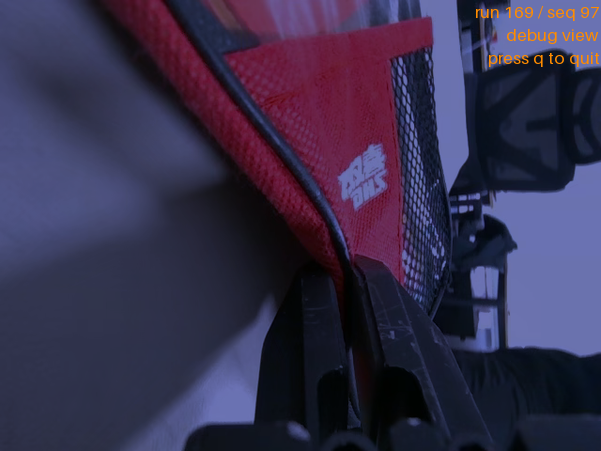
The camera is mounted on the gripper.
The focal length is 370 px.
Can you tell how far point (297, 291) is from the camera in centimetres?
Approximately 7.4 centimetres.
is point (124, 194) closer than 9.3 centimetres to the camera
Yes.
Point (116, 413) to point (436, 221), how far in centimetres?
Approximately 17.6 centimetres.
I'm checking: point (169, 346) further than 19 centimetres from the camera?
No.
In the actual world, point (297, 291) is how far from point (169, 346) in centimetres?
Approximately 3.1 centimetres.
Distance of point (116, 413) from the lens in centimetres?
Approximately 7.1 centimetres.
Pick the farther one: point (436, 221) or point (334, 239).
Point (436, 221).
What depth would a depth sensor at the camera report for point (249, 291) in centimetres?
Approximately 9.7 centimetres.
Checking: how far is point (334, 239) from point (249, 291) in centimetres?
Approximately 3.1 centimetres.
